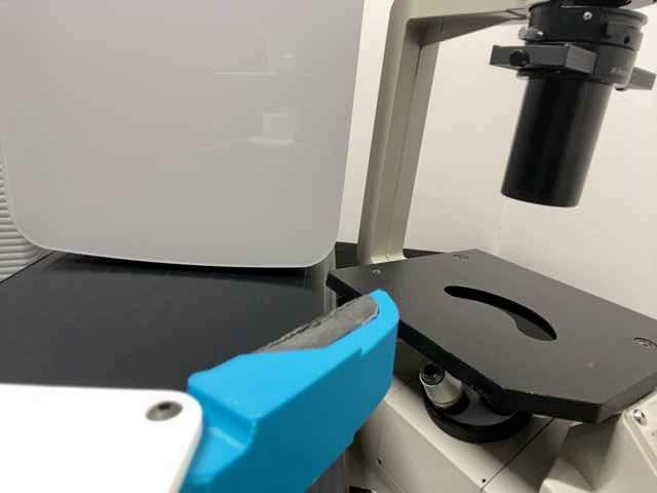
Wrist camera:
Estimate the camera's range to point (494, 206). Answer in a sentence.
From the lens, point (494, 206) is about 899mm away.
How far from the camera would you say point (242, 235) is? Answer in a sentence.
Measured from the camera, point (242, 235) is 484mm away.
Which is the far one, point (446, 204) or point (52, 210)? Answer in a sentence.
Comparing point (446, 204) with point (52, 210), the object at greater depth is point (446, 204).
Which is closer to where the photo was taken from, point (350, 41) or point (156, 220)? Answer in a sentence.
Between point (350, 41) and point (156, 220), the lens is nearest to point (350, 41).
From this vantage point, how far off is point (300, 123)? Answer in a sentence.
Seen from the camera, point (300, 123) lies at a depth of 438mm.
